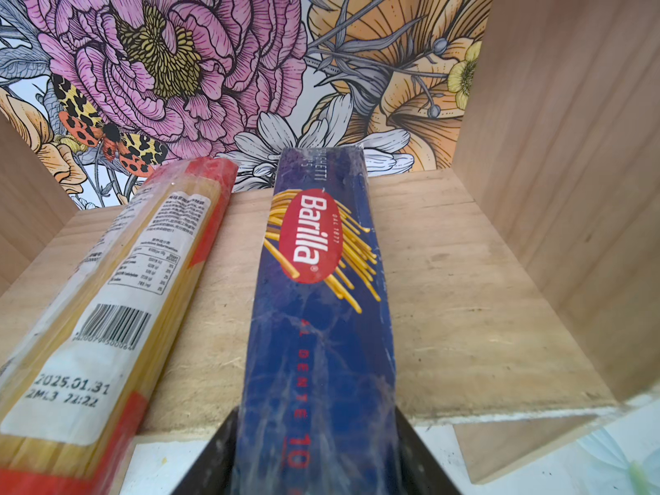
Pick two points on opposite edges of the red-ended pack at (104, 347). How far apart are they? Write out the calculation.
Physical size ≈ 7.2 cm
Edges: (50, 306), (155, 386)
Apparent size = sqrt((155 - 50)^2 + (386 - 306)^2) = 132 px
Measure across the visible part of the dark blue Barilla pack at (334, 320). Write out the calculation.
Physical size ≈ 4.9 cm
Edges: (251, 322), (390, 319)
Apparent size = sqrt((390 - 251)^2 + (322 - 319)^2) = 139 px
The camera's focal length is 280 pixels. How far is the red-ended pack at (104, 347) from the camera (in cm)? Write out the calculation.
Distance from the camera = focal length * physical size / apparent size = 280 * 7.2 / 132 = 15.3 cm
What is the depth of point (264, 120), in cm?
38.1
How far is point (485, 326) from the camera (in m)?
0.152
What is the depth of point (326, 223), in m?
0.129
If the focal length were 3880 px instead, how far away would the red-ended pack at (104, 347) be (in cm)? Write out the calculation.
Distance from the camera = focal length * physical size / apparent size = 3880 * 7.2 / 132 = 211.6 cm
